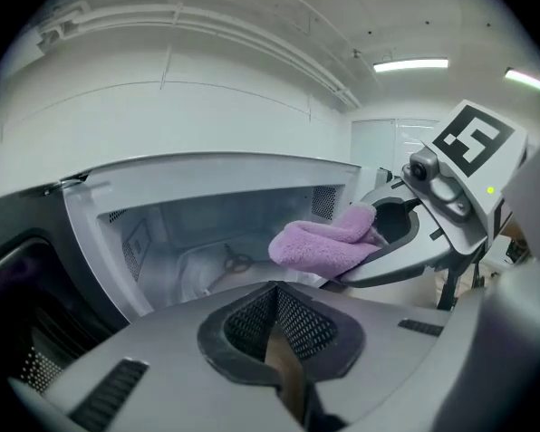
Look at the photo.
The distance from the camera to the cavity floor located at <207, 275> is 24.8 cm.
Between the surface at <265, 262> and the surface at <151, 198>, the one that comes first in depth is the surface at <151, 198>.
Along the camera's viewing axis, the surface at <220, 104> is 143.2 cm out.
